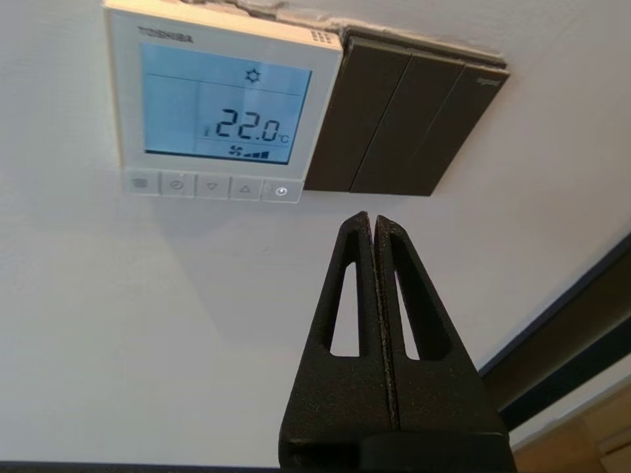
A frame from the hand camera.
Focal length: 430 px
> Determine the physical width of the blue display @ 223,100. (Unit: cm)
About 6.2 centimetres.
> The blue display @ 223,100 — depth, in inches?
The depth is 6.7 inches.
